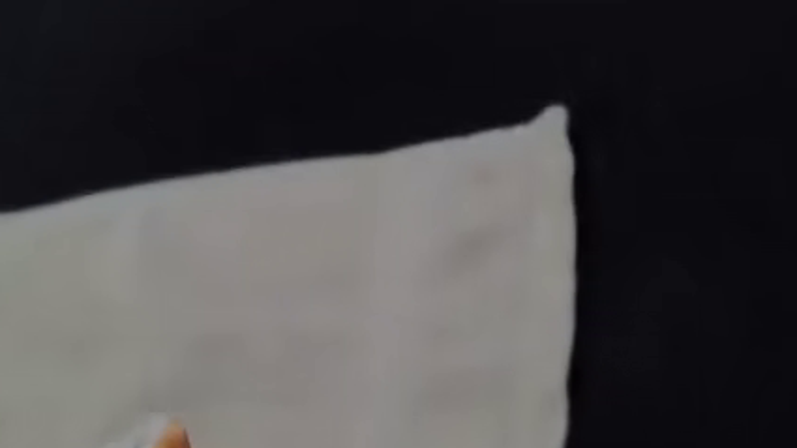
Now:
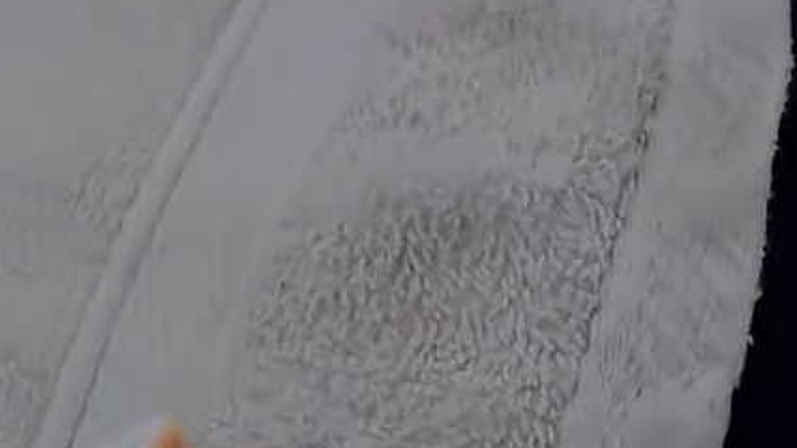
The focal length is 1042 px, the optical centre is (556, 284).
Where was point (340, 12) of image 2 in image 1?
[411, 191]
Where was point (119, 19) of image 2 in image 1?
[315, 218]
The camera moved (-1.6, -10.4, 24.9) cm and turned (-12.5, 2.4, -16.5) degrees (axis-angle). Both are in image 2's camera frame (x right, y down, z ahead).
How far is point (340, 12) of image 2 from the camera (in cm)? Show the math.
Same point in image 1: (411, 191)
Lens distortion: too large to triangulate
Estimated depth ≈ 16.3 cm
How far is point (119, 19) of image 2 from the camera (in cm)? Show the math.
Same point in image 1: (315, 218)
Lens distortion: too large to triangulate
Estimated depth ≈ 17.0 cm
